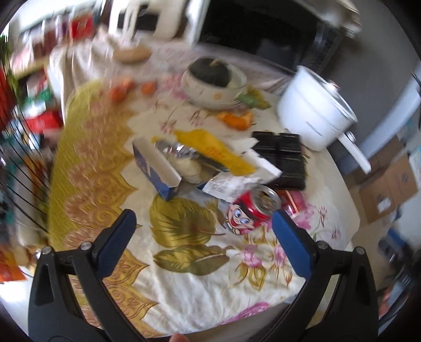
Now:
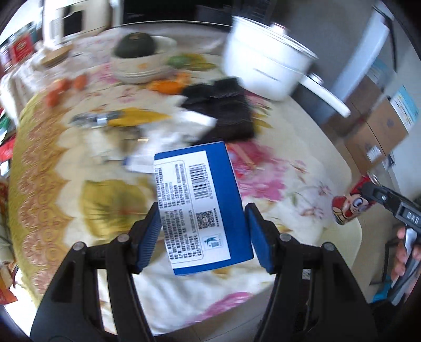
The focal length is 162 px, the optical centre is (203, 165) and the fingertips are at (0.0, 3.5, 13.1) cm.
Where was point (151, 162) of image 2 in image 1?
[229, 192]
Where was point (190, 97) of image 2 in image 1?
[261, 142]
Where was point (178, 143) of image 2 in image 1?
[254, 184]
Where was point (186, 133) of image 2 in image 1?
[261, 178]
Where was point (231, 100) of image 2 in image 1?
[294, 157]
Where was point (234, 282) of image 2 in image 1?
[264, 294]
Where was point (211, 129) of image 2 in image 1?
[276, 178]
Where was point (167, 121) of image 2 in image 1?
[247, 163]
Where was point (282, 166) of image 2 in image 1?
[311, 211]
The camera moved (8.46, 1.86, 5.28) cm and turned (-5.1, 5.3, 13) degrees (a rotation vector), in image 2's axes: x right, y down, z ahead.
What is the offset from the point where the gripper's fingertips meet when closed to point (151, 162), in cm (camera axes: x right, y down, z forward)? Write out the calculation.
In image 1: (229, 192)
Lens distortion: small
Without the rotation = (229, 192) rotated by (5.1, -5.3, -13) degrees = (217, 173)
Shift in x = 217 - 151 = 66 px
Pixels from centre = 217 - 203 = 14 px
Depth = (focal length · move right - pixels from centre · move ahead) / shift = (162 · 8.46 - 14 · 5.28) / 66 = (1370.52 - 73.92) / 66 = 1296.6 / 66 = 19.6 cm
Right of the camera ≈ -6.5 cm
Down from the camera ≈ -0.4 cm
Offset = (right, down, depth) - fingertips = (-6.5, -0.4, 19.6) - (0.0, 3.5, 13.1) = (-6.5, -3.9, 6.5) cm
Is that point where the fingertips would close? no
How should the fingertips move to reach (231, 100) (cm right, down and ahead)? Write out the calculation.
In image 1: (294, 157)
Lens distortion: too large to triangulate
Depth ≈ 20.3 cm
Right of the camera ≈ 3.8 cm
Down from the camera ≈ -8.7 cm
Offset = (right, down, depth) - fingertips = (3.8, -8.7, 20.3) - (0.0, 3.5, 13.1) = (3.8, -12.2, 7.2) cm
Is that point where the fingertips would close? no
